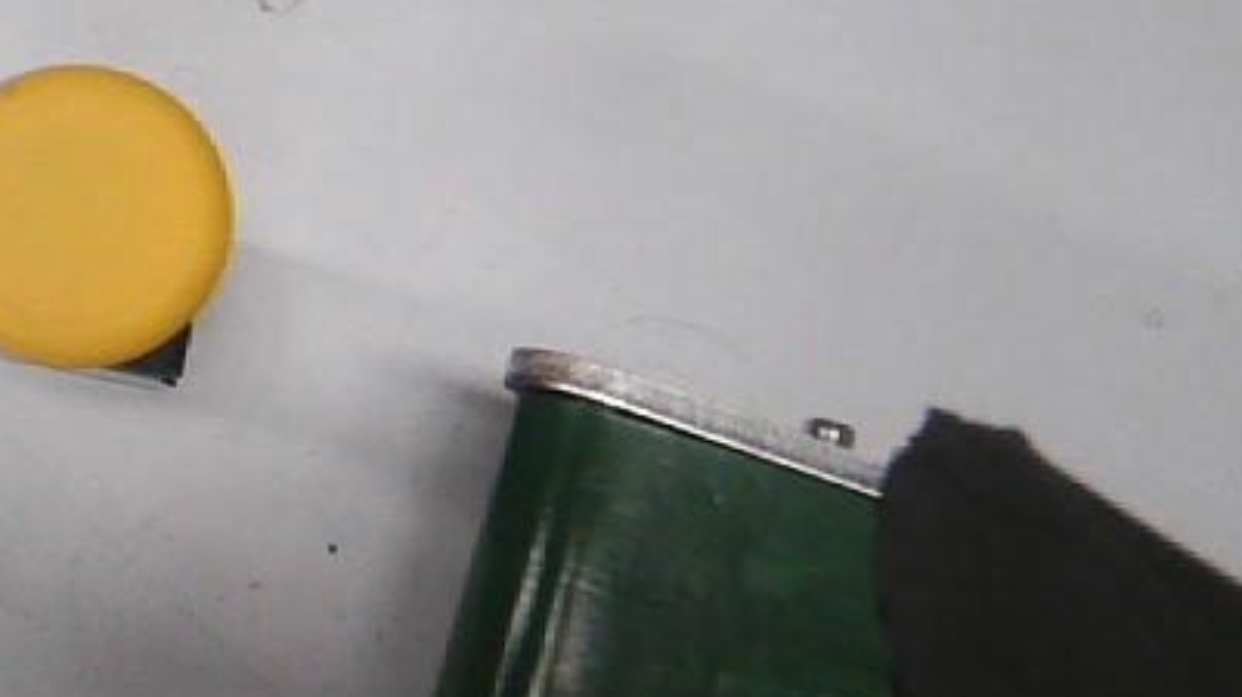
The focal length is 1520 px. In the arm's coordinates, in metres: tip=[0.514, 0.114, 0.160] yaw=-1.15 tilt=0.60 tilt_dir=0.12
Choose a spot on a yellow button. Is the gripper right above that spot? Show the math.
Yellow button: pixel (72, 196)
Spot straight below the gripper: (208, 555)
Gap right in the picture: about -0.028 m
Gap up in the picture: about 0.045 m
Picture right, in the arm's axes = (cos(yaw), sin(yaw)) = (cos(-1.15), sin(-1.15)) = (0.408, -0.913)
Picture up, in the arm's axes = (-sin(yaw), cos(yaw)) = (0.913, 0.408)
Move = gap right * picture right + gap up * picture up = -0.028 * (0.408, -0.913) + 0.045 * (0.913, 0.408) = (0.030, 0.044) m
New position = tip + move = (0.514, 0.114) + (0.030, 0.044) = (0.544, 0.158) m
Length of the move = sqrt(0.030^2 + 0.044^2) = 0.053 m
Lined up (within 0.02 m)? 0.053 >= 0.02, so no
